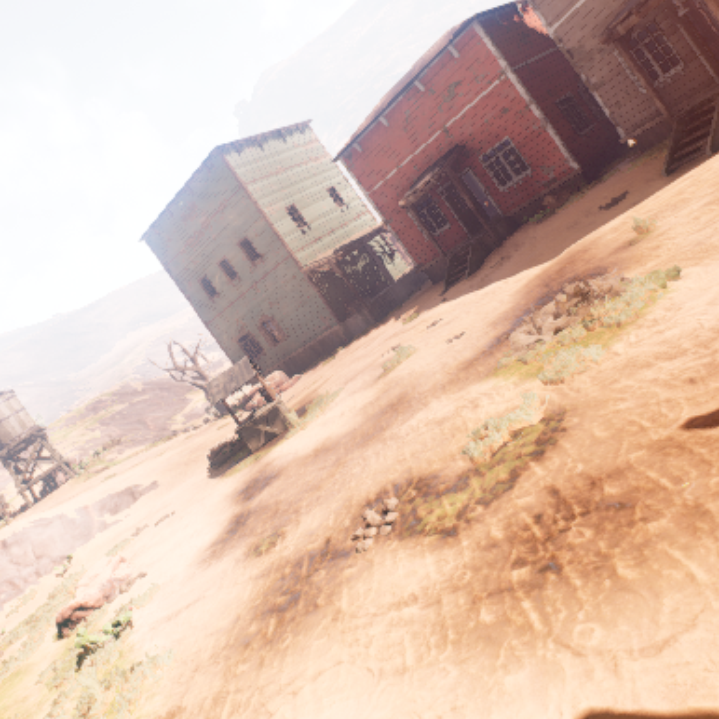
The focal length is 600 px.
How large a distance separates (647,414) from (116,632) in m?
7.81

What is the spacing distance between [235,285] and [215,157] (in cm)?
657

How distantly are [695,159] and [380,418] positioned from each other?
32.7 ft

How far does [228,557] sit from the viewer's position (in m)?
9.42

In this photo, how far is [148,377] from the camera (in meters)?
67.7

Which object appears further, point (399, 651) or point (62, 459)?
point (62, 459)

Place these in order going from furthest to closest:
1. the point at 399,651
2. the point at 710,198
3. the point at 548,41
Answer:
1. the point at 548,41
2. the point at 710,198
3. the point at 399,651

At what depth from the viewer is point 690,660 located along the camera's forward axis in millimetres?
3230

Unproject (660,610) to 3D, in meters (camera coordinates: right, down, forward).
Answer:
(1.62, 1.37, 3.62)

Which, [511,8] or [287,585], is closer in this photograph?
[287,585]

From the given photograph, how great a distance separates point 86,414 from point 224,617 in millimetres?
52819

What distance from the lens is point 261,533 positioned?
9488mm

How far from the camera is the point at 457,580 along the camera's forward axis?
5.07 metres

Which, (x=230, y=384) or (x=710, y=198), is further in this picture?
(x=230, y=384)

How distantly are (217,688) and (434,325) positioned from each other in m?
12.0

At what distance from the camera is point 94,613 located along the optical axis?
11.1 meters

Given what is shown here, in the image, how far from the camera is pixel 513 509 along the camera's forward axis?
5539 millimetres

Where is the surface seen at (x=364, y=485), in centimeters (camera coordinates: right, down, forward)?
(1, 175, 859)

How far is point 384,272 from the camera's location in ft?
96.6

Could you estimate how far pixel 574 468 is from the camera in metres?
5.53

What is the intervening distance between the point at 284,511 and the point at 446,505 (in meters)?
4.21

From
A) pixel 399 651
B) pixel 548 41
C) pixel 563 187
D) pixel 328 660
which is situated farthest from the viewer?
pixel 548 41

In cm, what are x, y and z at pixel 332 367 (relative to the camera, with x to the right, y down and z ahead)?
(-117, 27, 2317)
